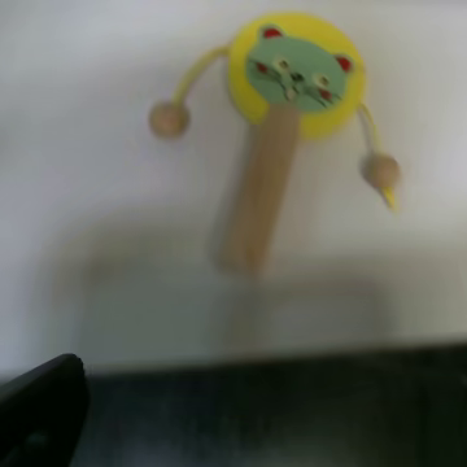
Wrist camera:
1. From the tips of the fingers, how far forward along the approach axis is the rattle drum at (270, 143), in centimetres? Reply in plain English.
Only counting the approach direction, the rattle drum at (270, 143) is forward of the fingertip plane by 6.7 centimetres.
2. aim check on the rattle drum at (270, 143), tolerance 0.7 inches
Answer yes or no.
No.
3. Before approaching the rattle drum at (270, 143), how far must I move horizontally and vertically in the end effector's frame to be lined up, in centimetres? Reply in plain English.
The alignment correction needed for the rattle drum at (270, 143) in the tool frame is 0.8 centimetres left and 3.4 centimetres up.
